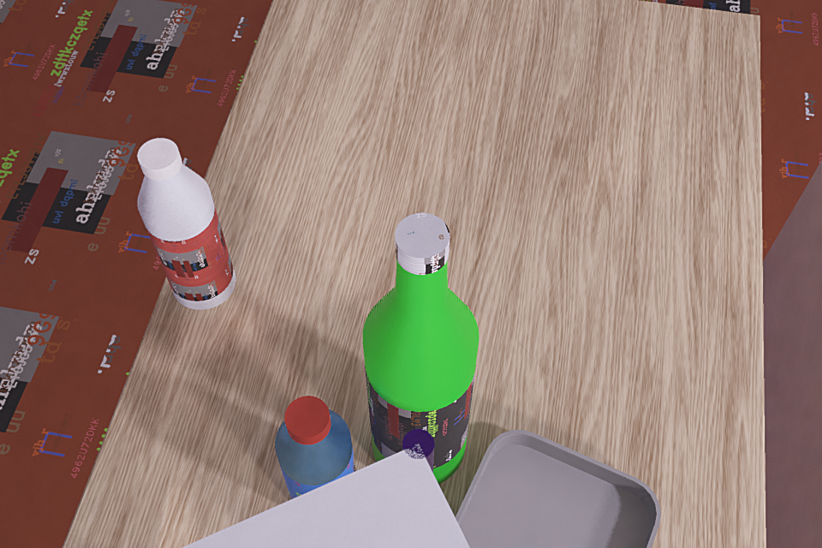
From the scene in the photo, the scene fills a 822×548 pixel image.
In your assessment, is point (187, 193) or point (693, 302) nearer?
point (187, 193)

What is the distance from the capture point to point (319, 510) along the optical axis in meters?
0.23

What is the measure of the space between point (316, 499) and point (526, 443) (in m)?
0.55

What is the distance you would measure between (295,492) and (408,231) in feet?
0.87

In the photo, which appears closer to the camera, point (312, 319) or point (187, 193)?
point (187, 193)

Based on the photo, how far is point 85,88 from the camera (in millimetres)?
1828

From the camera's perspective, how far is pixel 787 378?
121.9 cm

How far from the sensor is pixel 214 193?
0.91 m

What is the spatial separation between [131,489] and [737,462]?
19.18 inches

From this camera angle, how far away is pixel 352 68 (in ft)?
3.25

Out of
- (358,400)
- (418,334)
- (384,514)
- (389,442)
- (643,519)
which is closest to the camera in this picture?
(384,514)

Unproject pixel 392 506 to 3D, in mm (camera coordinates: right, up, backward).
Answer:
(-4, -57, -230)

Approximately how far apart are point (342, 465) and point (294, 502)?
43.5 cm

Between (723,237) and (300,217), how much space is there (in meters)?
0.40

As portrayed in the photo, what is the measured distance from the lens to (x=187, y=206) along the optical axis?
28.52 inches

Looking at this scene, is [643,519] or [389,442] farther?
[643,519]

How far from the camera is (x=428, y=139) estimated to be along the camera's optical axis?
37.02 inches

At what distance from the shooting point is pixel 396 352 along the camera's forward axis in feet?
1.91

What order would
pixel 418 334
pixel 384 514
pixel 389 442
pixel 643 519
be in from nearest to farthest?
pixel 384 514 < pixel 418 334 < pixel 389 442 < pixel 643 519

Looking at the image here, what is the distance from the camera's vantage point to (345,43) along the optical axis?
1.01 metres

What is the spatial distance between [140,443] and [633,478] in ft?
1.30

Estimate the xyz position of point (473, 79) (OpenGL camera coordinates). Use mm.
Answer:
(66, 204, -984)

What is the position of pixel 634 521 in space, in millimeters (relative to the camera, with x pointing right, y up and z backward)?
(173, -193, -732)
